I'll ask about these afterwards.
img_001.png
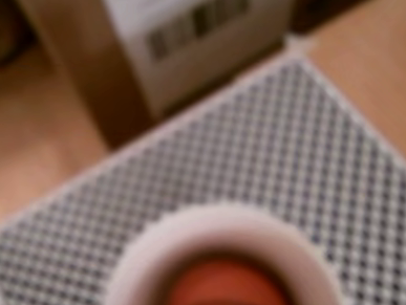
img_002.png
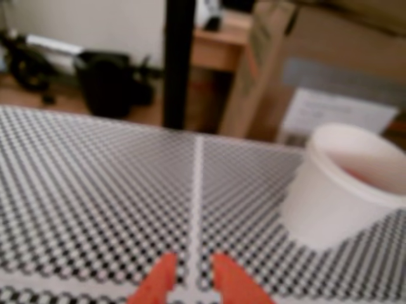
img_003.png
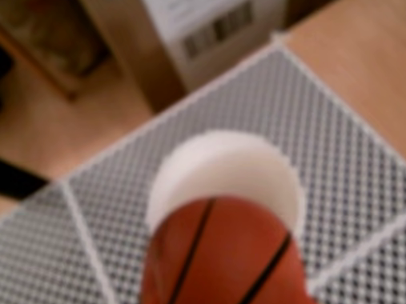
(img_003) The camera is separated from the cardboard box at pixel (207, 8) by 40.3 cm.
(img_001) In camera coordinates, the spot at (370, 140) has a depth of 27.0 cm.
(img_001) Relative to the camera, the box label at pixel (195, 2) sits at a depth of 39.1 cm.
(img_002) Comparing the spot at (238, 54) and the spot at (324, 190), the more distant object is the spot at (238, 54).
